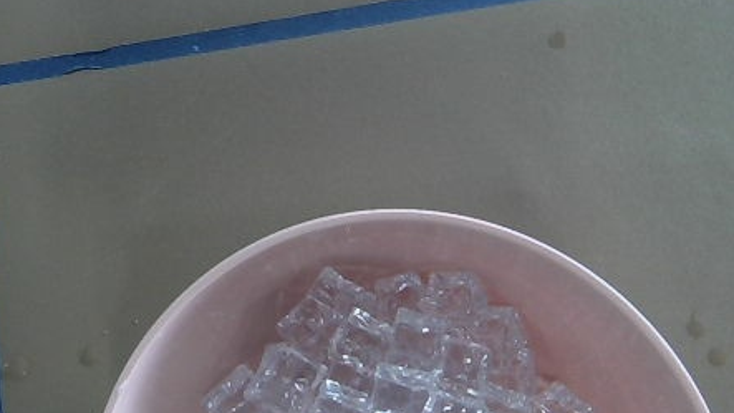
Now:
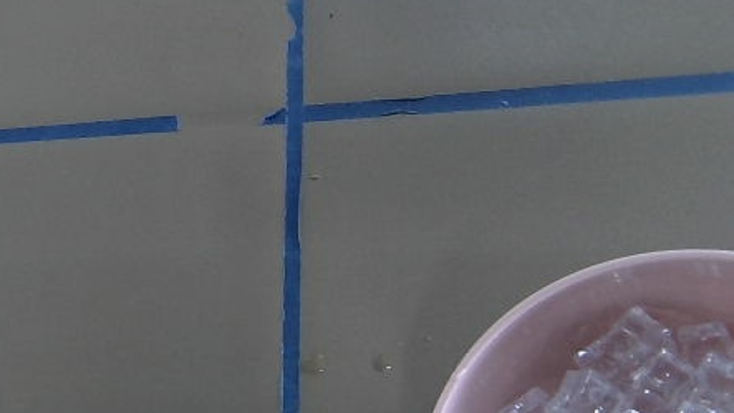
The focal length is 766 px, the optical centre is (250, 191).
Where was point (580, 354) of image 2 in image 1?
[280, 324]
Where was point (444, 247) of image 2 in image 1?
[145, 218]
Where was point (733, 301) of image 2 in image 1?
[413, 253]
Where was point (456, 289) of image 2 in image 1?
[160, 263]
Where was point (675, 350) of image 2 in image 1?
[371, 307]
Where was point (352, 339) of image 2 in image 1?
[54, 334]
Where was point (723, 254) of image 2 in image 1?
[383, 213]
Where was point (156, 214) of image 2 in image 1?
out of view
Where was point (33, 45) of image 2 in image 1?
out of view
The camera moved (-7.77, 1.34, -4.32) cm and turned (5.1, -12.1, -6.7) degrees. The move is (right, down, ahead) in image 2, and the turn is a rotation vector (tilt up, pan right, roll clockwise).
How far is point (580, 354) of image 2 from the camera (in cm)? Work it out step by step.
In image 1: (280, 324)
Lens distortion: small
Corrected for the turn = (280, 324) rotated by (-5.1, 12.1, 6.7) degrees = (427, 413)
Parallax in x = 427 - 580 = -153 px
Pixels from centre = 427 - 250 = 177 px
Depth = (focal length × move right - pixels from centre × move ahead) / parallax = (766 × (-7.77) - 177 × (-4.32)) / (-153) = (-5951.82 - (-764.64)) / (-153) = -5187.18 / (-153) = 33.9 cm
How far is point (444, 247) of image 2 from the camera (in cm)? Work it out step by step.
In image 1: (145, 218)
Lens distortion: small
Corrected for the turn = (145, 218) rotated by (-5.1, 12.1, 6.7) degrees = (301, 283)
Parallax in x = 301 - 444 = -143 px
Pixels from centre = 301 - 250 = 51 px
Depth = (focal length × move right - pixels from centre × move ahead) / parallax = (766 × (-7.77) - 51 × (-4.32)) / (-143) = (-5951.82 - (-220.32)) / (-143) = -5731.5 / (-143) = 40.1 cm
